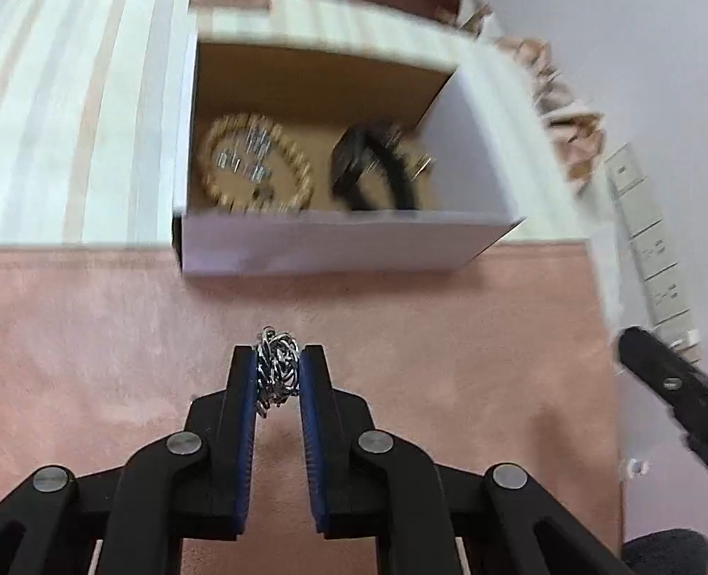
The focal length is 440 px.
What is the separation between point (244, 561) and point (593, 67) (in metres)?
1.038

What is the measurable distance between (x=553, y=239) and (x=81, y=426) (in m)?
0.359

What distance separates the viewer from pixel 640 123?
0.696 metres

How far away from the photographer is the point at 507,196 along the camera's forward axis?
236 mm

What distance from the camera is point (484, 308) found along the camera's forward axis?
28.9 centimetres

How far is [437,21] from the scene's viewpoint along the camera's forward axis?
1214mm

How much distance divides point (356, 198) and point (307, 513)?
18.5 cm

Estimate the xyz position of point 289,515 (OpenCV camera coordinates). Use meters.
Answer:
(-0.029, 0.119, 0.204)

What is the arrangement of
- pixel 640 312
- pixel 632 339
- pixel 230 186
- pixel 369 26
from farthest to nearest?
pixel 640 312 > pixel 369 26 > pixel 230 186 > pixel 632 339

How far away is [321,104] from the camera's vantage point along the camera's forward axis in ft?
0.905

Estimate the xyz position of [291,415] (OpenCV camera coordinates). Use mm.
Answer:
(-31, 68, 223)

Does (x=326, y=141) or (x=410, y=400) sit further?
(x=326, y=141)

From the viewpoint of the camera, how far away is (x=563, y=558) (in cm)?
5.5

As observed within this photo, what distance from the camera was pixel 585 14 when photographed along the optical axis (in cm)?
75.0

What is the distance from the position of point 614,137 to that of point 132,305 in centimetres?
92.8

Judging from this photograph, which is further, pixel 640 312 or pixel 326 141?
pixel 640 312

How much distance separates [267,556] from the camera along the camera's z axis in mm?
192

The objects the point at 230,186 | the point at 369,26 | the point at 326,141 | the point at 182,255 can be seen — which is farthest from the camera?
the point at 369,26

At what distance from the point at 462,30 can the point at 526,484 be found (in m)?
1.001

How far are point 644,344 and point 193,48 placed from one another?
10.53 inches

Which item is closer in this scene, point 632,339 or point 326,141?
point 632,339

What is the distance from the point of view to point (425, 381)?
0.256 meters

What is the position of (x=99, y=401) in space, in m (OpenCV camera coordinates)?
(-0.126, 0.062, 0.189)
